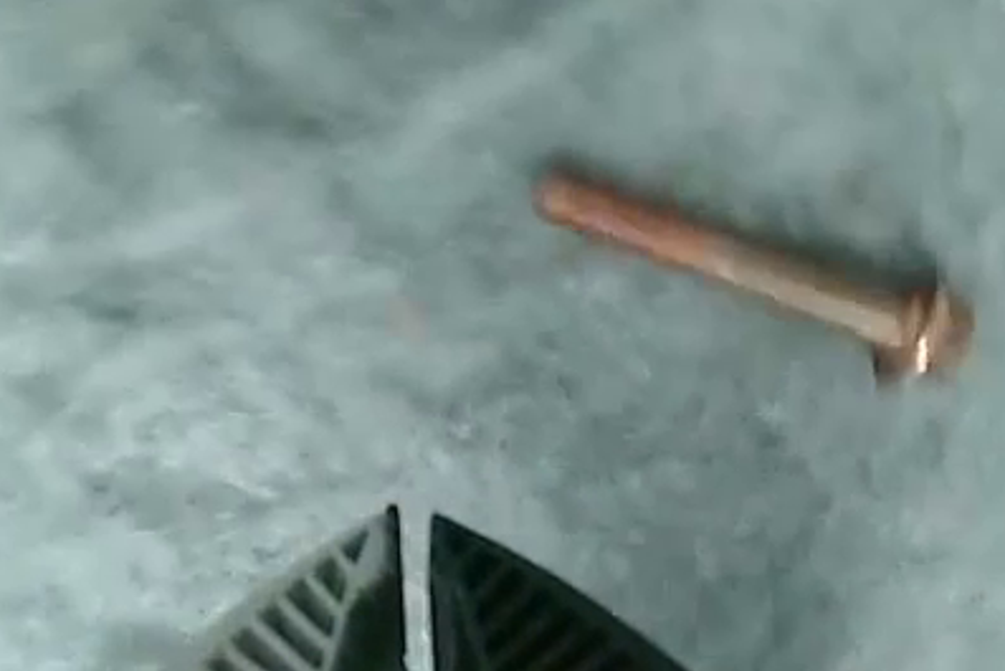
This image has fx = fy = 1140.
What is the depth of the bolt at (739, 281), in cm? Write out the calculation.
Actual span ≈ 6.9 cm
Edge pixels: (591, 237), (965, 349)
Span in the image = √((965 − 591)² + (349 − 237)²) = 390 px
Distance from the camera = focal length × actual span / span in the image = 1140 × 6.9 / 390 = 20.2 cm
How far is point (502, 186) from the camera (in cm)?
19.3
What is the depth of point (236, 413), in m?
0.211
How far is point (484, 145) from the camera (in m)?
0.191
